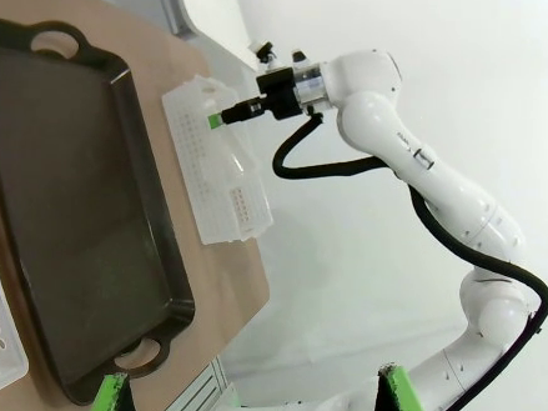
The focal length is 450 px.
1. Is the surface at 466,14 more distant from the camera than 3 m?
no
2. Please compute the straight-line distance between the surface at 466,14 and the surface at 398,282. Tell me briefly.
About 1.13 m, straight-line.
3. How much more distant from the viewpoint is the surface at 405,13 than the surface at 140,374? Tell me briefly.
Estimated 1.14 m.
4. depth from camera for the surface at 522,60
Tell me briefly.
Depth: 1.59 m.
5. The surface at 522,60 from the surface at 140,370, distance? Answer in a sentence.
My estimate is 1.80 m.
6. In three-dimensional space, how far apart are the surface at 140,374 and the surface at 405,13? Tell me briefly.
Roughly 1.60 m.
7. Does the surface at 140,370 lie beyond 0.9 m of the camera?
no
8. Can you tell how far the surface at 398,282 is from the camera? Answer in a sentence.
That's 1.83 m.
